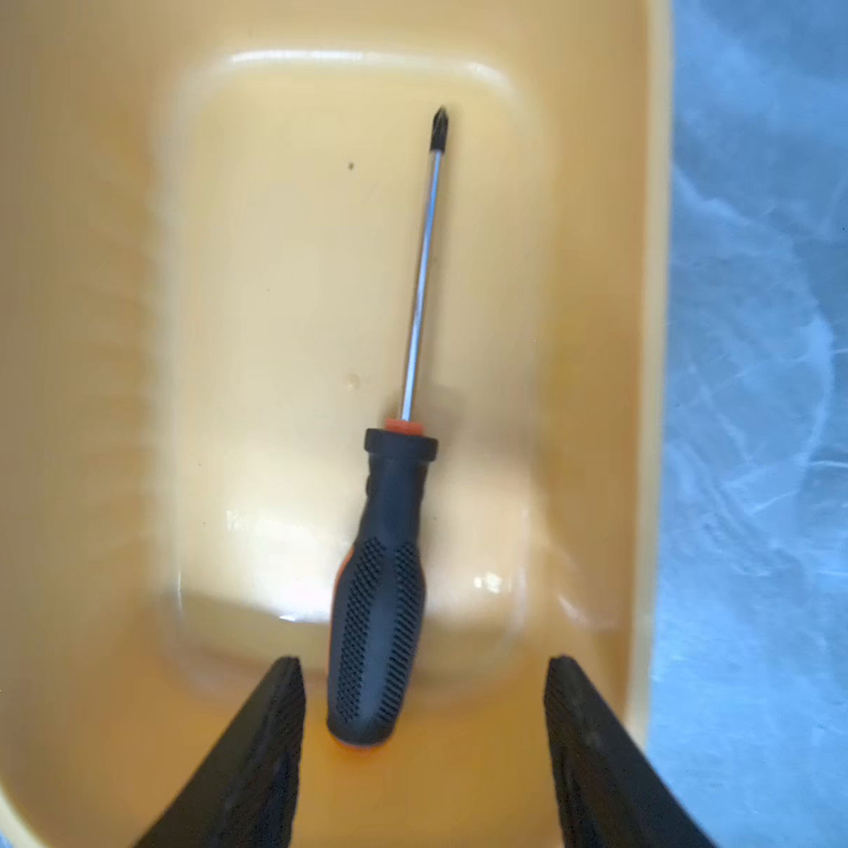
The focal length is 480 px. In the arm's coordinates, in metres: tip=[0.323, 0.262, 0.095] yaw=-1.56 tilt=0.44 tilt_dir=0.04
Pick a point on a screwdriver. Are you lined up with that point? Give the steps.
Screwdriver: pixel (381, 587)
Spot straight below the gripper: (435, 550)
Offset right in the image ~ -0.017 m
Offset up in the image ~ -0.004 m
Image right, in the arm's axes = (cos(yaw), sin(yaw)) = (cos(-1.56), sin(-1.56)) = (0.011, -1.000)
Image up, in the arm's axes = (-sin(yaw), cos(yaw)) = (1.000, 0.011)
Move = offset right * image right + offset up * image up = -0.017 * (0.011, -1.000) + (-0.004) * (1.000, 0.011) = (-0.004, 0.017) m
New position = tip + move = (0.323, 0.262) + (-0.004, 0.017) = (0.319, 0.279) m
Distance to move = sqrt((-0.004)**2 + 0.017**2) = 0.017 m
Lined up (within 0.02 m)? 0.017 < 0.02, so yes
